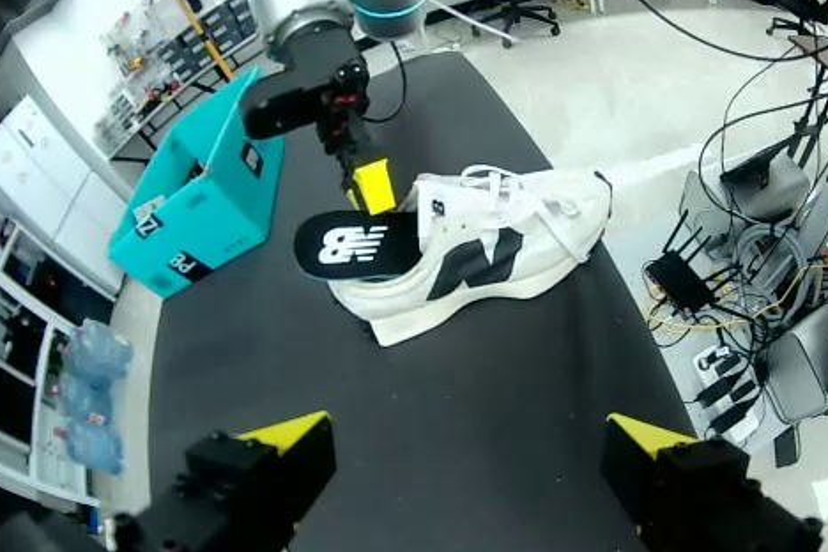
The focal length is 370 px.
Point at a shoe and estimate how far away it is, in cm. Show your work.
Position in the image: (503, 236)
Edges: (450, 177), (491, 298)
Size in pixels = sqrt((491 - 450)^2 + (298 - 177)^2) = 128 px
Physical size: about 12.1 cm
Depth = focal length * physical size / size in pixels = 370 * 12.1 / 128 = 35.0 cm
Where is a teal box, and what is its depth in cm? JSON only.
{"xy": [213, 176], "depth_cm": 39.9}
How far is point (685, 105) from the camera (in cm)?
149.0
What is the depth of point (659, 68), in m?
1.683
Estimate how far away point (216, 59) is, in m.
1.866
